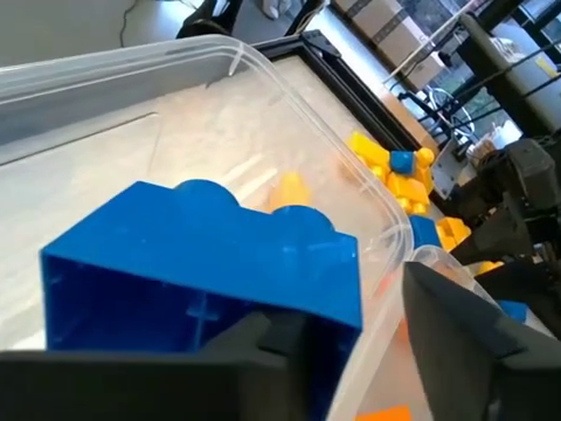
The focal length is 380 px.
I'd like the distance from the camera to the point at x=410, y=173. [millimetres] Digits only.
523

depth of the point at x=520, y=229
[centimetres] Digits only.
27.2

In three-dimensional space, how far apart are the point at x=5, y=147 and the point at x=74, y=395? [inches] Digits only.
12.9

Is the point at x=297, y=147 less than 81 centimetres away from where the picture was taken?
Yes

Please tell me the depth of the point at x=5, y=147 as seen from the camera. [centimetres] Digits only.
30.2

